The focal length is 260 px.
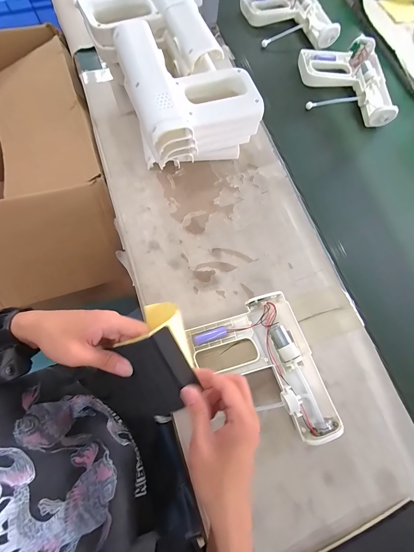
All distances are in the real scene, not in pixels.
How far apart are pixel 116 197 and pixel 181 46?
27.6 centimetres

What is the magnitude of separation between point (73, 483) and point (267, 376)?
0.280 m

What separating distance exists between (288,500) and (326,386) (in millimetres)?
163

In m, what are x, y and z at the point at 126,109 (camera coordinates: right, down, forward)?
(-0.170, -0.352, 0.550)

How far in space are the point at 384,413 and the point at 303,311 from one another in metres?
0.194

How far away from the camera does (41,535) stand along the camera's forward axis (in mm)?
216

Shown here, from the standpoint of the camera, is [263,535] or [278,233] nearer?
[263,535]

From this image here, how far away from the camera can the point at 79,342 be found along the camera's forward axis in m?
0.282

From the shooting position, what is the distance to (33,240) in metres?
0.526

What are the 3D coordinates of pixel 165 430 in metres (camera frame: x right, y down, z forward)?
(-0.079, 0.292, 0.492)

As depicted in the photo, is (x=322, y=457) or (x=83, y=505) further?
(x=322, y=457)

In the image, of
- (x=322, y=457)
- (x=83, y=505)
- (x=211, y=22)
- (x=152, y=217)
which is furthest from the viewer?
(x=211, y=22)

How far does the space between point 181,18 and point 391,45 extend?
57.9 cm

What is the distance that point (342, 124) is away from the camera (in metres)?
0.598

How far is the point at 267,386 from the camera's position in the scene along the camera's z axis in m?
0.403

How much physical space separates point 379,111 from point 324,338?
496 millimetres

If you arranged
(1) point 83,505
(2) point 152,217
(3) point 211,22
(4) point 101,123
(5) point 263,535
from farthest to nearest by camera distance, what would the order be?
(3) point 211,22 → (4) point 101,123 → (2) point 152,217 → (5) point 263,535 → (1) point 83,505

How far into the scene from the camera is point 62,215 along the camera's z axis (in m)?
0.512

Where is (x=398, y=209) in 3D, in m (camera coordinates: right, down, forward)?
(0.497, -0.172, 0.676)

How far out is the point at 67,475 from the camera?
10.67 inches

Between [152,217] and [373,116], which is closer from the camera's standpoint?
[152,217]

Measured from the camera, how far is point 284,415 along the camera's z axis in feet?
1.306

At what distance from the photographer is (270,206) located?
0.497 m
